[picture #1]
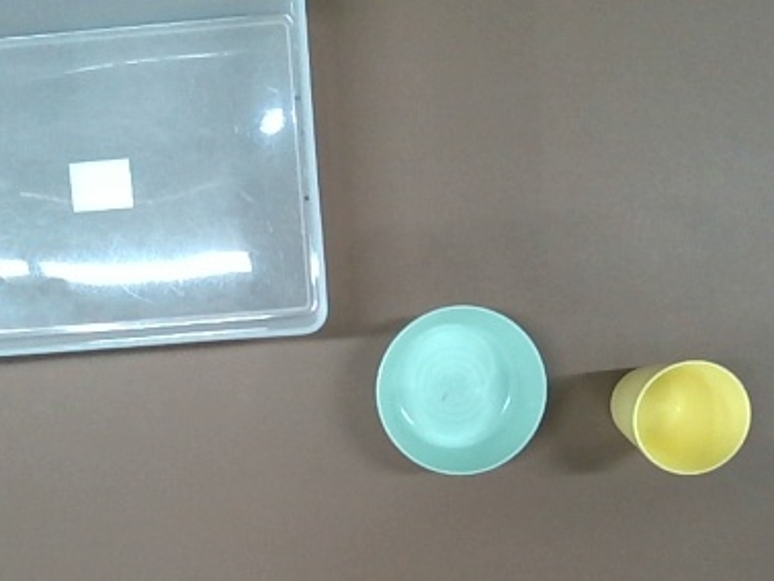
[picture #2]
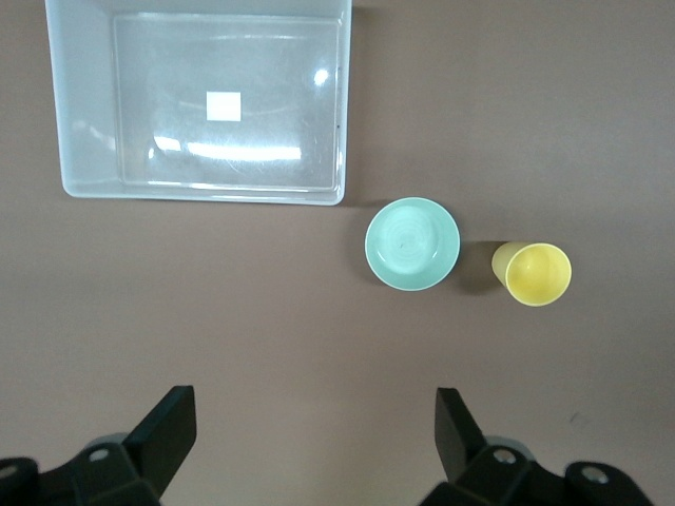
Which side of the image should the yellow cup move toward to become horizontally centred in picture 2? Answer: left
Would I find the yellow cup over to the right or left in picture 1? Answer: right
